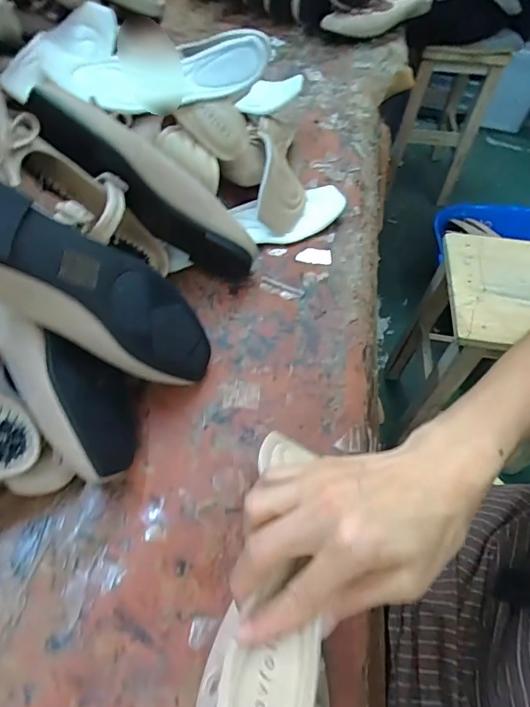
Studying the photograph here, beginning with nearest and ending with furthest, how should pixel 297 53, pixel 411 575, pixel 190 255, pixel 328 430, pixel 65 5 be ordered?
pixel 411 575
pixel 328 430
pixel 190 255
pixel 65 5
pixel 297 53

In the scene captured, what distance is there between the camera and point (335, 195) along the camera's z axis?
55.2cm

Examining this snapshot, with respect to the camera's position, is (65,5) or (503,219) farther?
(503,219)

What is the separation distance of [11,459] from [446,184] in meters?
1.747

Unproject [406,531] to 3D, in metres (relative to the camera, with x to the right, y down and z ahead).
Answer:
(0.071, 0.089, 0.231)

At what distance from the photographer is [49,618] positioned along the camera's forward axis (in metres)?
0.324

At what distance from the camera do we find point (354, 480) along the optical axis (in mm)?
254

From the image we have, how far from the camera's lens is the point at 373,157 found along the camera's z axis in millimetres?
636

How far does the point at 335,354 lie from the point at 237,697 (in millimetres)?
293

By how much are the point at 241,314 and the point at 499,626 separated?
0.348 m

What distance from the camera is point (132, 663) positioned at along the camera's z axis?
314mm

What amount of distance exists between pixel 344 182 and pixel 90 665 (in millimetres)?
561

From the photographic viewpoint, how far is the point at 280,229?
54.7 centimetres

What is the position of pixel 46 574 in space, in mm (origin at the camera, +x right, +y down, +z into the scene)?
(-161, 163, 341)

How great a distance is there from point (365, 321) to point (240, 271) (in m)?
0.142

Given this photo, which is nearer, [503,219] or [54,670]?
[54,670]

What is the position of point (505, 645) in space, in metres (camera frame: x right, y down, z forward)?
(0.181, 0.220, 0.348)

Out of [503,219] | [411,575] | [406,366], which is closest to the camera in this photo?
[411,575]

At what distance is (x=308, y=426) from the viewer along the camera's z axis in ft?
1.365

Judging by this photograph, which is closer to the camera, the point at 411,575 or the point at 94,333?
the point at 411,575

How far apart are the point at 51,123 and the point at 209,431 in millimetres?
302

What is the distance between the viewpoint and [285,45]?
76.5cm

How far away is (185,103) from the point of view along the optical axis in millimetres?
498
